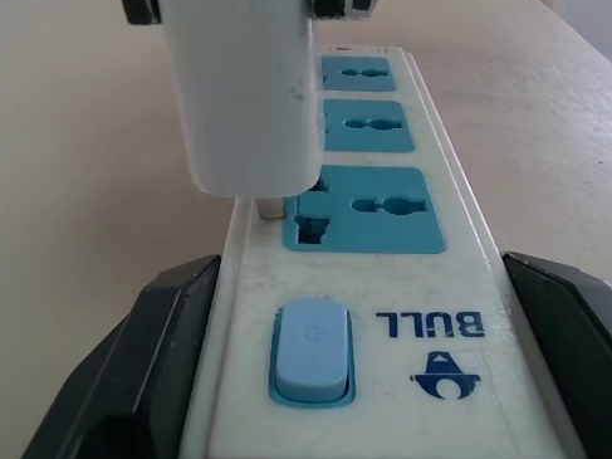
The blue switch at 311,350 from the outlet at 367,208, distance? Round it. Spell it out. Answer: two inches
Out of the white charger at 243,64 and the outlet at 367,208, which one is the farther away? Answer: the outlet
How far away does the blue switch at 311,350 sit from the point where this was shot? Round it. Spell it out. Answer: three inches
